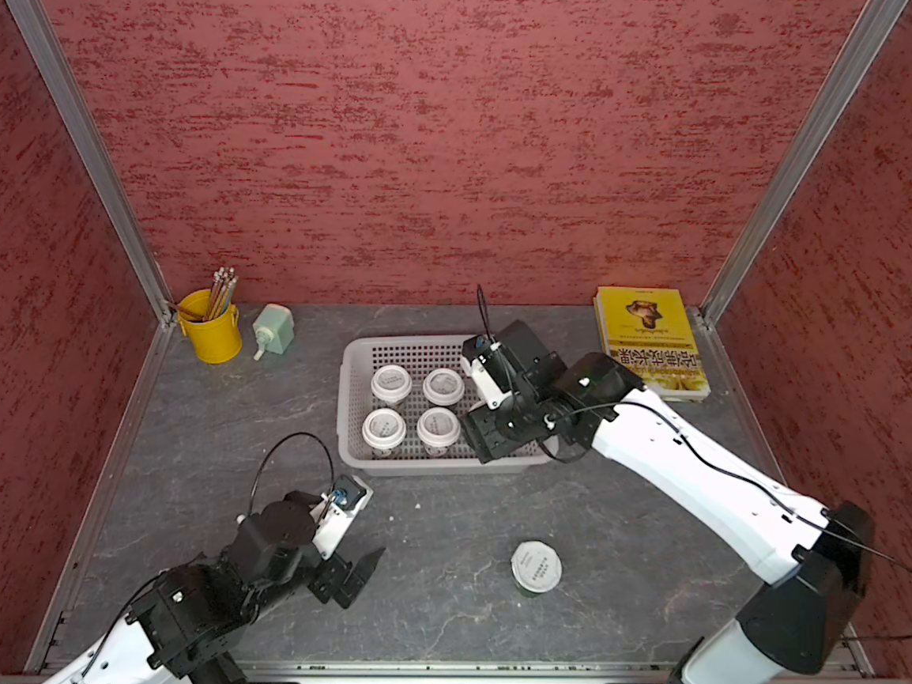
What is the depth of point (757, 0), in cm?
80.6
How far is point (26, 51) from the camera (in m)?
0.827
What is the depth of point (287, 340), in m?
1.139
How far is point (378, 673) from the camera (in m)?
0.816
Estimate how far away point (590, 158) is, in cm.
99.1
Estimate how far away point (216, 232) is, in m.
1.120
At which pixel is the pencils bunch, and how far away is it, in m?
(223, 285), 1.042 m
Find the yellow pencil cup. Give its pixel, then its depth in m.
(216, 338), 1.101 m
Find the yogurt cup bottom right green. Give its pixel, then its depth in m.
(536, 565), 0.823 m
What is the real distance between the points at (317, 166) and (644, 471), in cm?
76.0
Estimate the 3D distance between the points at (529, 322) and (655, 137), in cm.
42.1
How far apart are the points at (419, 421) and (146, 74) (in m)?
0.695
